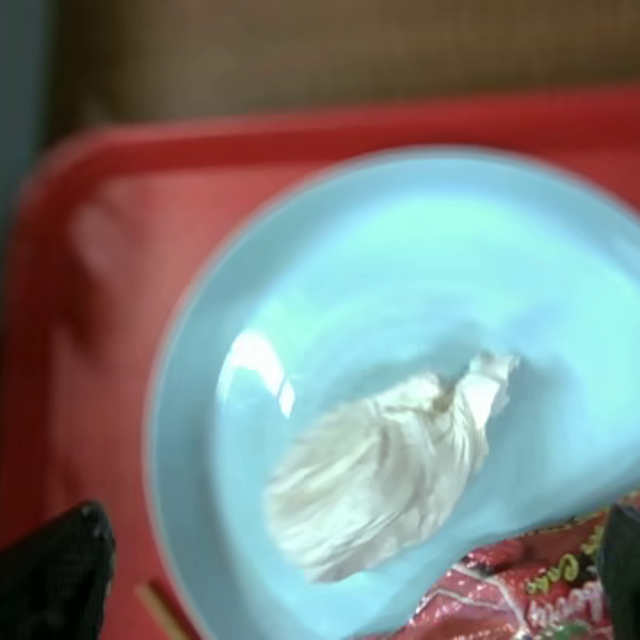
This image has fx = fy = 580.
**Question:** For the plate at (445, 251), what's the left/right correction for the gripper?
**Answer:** 2.8cm right

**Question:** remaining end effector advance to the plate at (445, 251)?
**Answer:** 10.5cm

